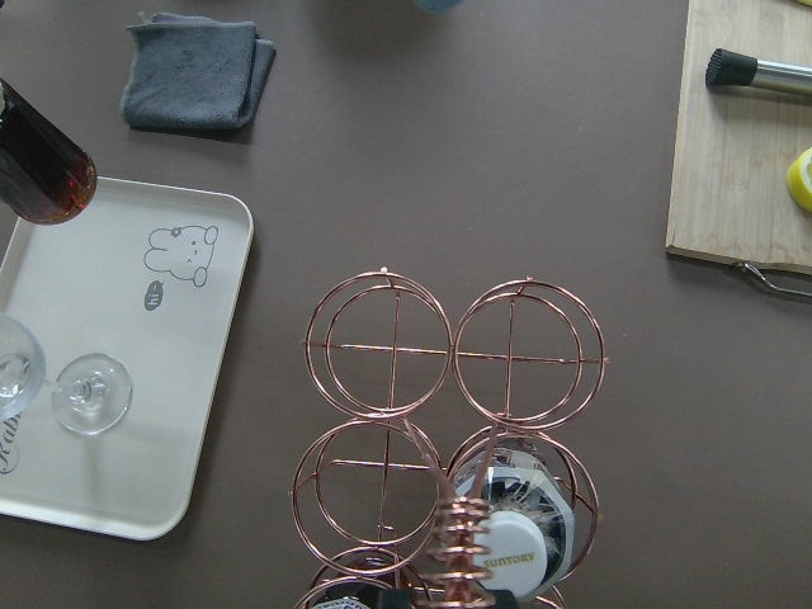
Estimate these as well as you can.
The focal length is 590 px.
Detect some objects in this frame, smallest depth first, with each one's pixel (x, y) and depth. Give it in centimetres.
- clear wine glass: [93, 392]; 50.8 cm
- copper wire bottle rack: [378, 345]; 51.9 cm
- wooden cutting board: [731, 203]; 53.0 cm
- black and silver muddler: [725, 66]; 53.5 cm
- white tray: [147, 278]; 54.0 cm
- gray folded cloth: [188, 72]; 57.9 cm

